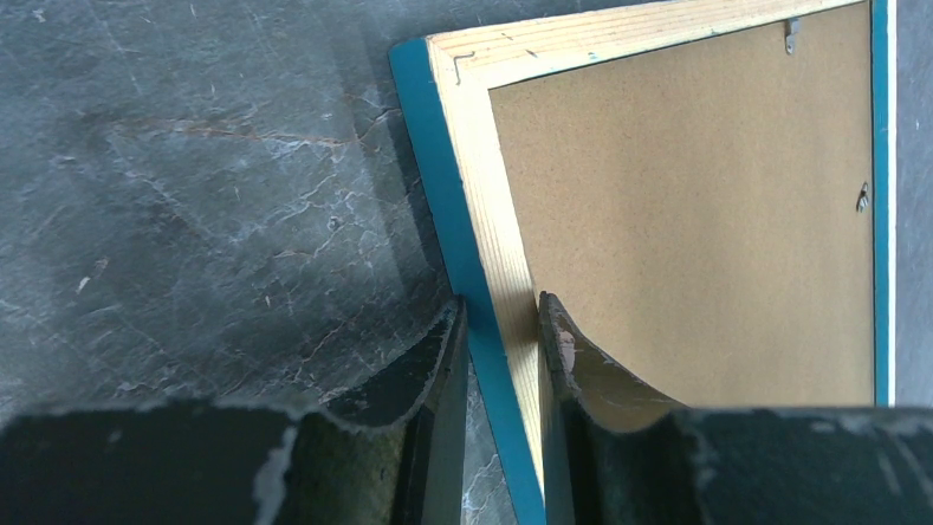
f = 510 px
* **L/R of the small metal clip @ (x=791, y=27) w.r.t. gripper:** right
* **the small metal clip @ (x=791, y=27) distance along gripper axis:** 15.4 cm
